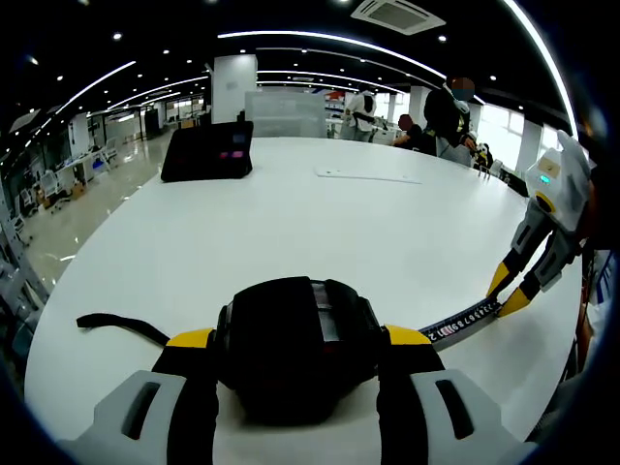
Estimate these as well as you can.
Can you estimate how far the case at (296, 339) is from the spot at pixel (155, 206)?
38.4 centimeters
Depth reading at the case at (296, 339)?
6.5 centimeters
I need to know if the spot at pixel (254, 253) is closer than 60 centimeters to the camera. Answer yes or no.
yes
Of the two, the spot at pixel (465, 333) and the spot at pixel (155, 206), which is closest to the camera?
the spot at pixel (465, 333)
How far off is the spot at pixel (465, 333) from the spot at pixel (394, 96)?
715.1 centimeters
